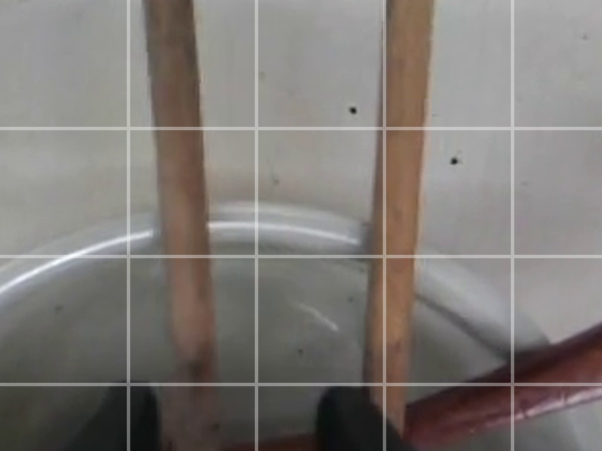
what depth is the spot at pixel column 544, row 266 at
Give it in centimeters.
21 centimetres
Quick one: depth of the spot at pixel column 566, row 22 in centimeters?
19 centimetres
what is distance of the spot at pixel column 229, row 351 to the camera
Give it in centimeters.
19 centimetres
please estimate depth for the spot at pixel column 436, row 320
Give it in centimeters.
15 centimetres
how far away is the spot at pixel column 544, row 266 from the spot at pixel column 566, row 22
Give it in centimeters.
5 centimetres
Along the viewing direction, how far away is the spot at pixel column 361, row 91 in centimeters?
19 centimetres
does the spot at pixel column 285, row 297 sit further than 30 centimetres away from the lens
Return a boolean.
False
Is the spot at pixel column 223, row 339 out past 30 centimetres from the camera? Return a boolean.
False
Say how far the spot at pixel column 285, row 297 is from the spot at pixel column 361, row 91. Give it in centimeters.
4 centimetres
